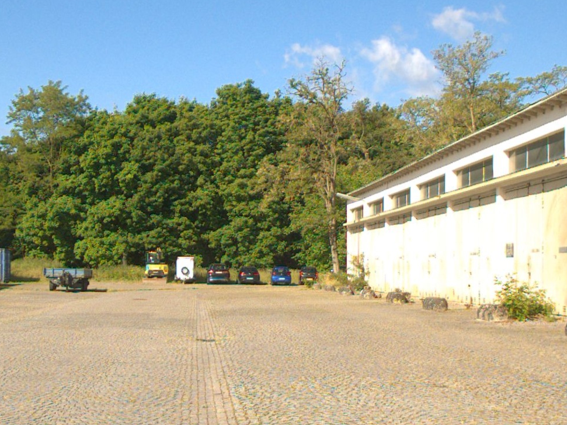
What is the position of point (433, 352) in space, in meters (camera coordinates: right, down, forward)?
(2.54, 2.27, 16.16)

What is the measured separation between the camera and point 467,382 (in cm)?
1203

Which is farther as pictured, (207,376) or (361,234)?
(361,234)

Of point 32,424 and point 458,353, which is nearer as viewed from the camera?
point 32,424

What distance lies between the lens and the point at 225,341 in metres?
20.5

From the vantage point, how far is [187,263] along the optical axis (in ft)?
253

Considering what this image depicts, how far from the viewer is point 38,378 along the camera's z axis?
13081mm

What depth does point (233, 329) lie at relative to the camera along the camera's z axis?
23.6 m

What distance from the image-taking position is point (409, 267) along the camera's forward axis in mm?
43909

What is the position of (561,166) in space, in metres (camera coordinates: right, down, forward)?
(7.38, -1.14, 25.82)

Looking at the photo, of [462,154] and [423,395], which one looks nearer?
[423,395]

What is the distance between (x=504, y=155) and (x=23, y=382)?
842 inches

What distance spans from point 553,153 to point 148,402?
18593 mm

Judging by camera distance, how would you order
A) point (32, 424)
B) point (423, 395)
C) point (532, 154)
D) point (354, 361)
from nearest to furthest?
point (32, 424)
point (423, 395)
point (354, 361)
point (532, 154)

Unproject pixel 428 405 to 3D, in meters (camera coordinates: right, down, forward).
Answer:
(1.56, 1.99, 10.24)

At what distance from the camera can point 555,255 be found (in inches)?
1049

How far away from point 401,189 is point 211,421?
36.8 m

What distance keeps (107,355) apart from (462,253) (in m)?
21.4

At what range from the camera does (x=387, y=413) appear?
9717 millimetres

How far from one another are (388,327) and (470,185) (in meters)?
11.7

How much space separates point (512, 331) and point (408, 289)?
2413 cm

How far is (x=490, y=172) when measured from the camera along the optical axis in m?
32.4

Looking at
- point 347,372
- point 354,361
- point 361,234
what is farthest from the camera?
point 361,234
